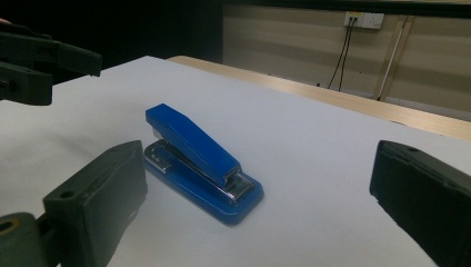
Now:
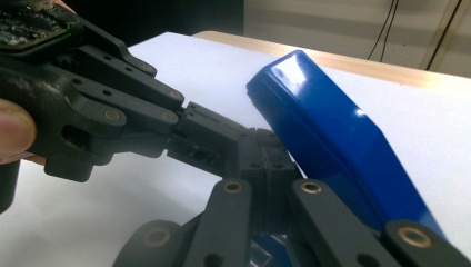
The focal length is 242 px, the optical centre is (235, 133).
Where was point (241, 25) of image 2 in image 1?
[220, 51]
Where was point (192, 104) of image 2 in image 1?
moved
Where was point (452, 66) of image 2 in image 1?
[399, 91]
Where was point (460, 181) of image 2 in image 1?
[291, 144]
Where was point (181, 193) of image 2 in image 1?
hidden
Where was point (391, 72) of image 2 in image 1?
[300, 89]
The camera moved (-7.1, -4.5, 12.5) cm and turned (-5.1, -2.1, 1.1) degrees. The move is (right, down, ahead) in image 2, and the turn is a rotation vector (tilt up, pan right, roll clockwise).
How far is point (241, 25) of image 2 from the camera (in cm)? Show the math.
Same point in image 1: (220, 51)
Lens distortion: small
Corrected for the turn = (220, 51) rotated by (5.1, 2.1, -1.1) degrees = (227, 27)
Parallax in x = 227 - 241 = -14 px
Pixels from centre = 227 - 235 = -8 px
Depth = (focal length · move right - pixels from centre · move ahead) / parallax = (242 · (-7.1) - (-8) · 12.5) / (-14) = (-1718.2 - (-100)) / (-14) = -1618.2 / (-14) = 115.6 cm
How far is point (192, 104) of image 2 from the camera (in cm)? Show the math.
Same point in image 1: it moved, so can't triangulate
Estimated depth ≈ 11.5 cm
